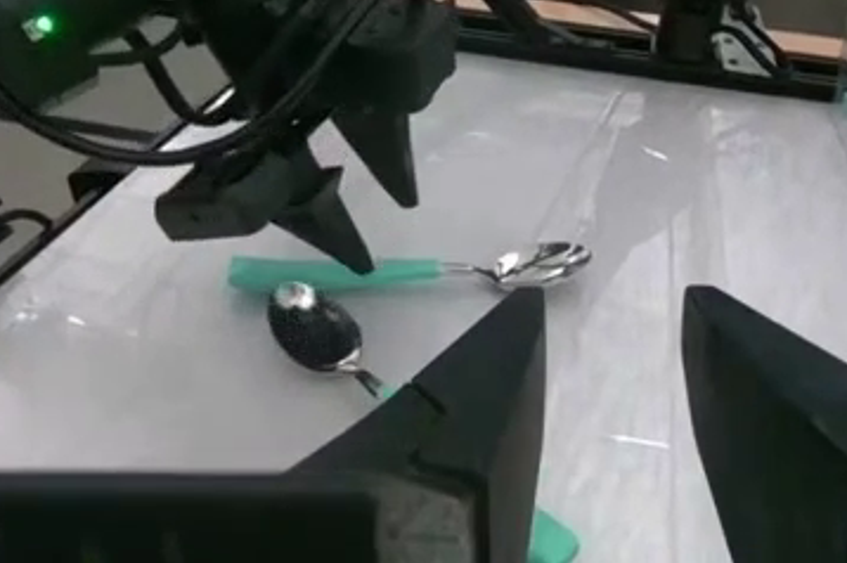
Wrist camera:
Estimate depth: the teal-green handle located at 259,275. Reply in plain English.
40.1 cm from the camera.

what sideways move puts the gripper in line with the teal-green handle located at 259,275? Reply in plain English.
Estimate: 15.8 cm to the left.

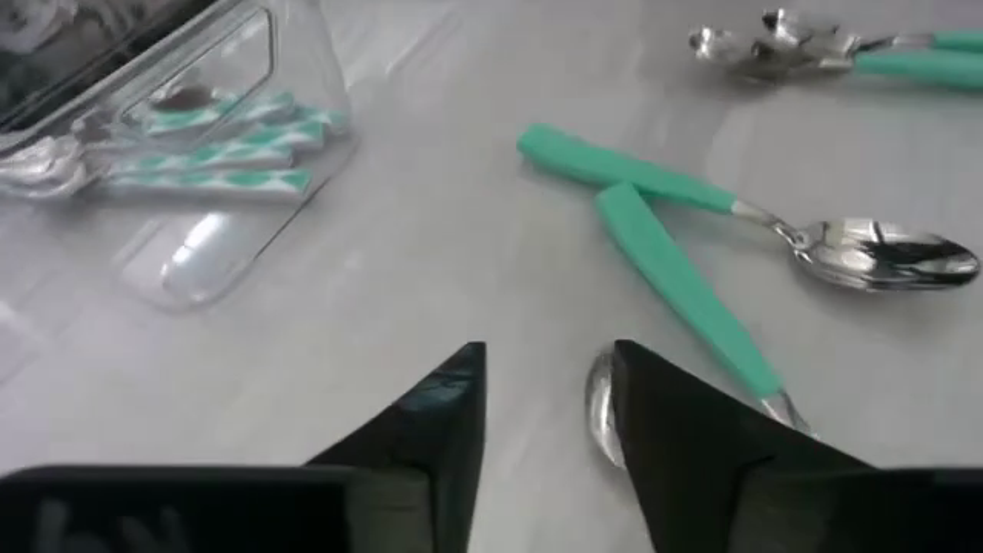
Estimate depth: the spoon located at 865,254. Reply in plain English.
19.4 cm from the camera.

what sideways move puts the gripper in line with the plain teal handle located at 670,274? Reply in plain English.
Estimate: 6.0 cm to the right.

